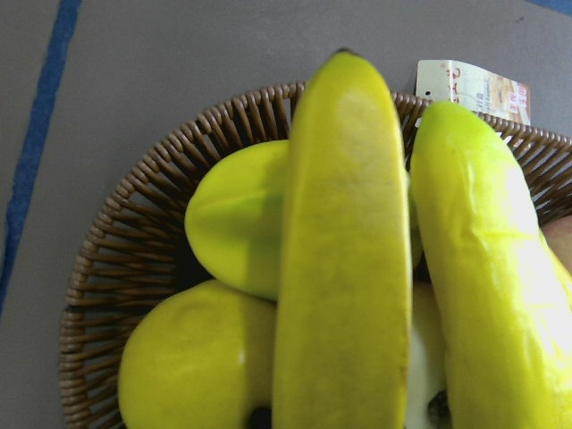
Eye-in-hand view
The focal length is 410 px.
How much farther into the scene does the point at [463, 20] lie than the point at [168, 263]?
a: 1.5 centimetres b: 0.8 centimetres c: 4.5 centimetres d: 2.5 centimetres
c
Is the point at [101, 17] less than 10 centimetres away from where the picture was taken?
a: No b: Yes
a
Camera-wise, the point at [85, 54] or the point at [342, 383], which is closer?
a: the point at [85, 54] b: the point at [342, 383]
b
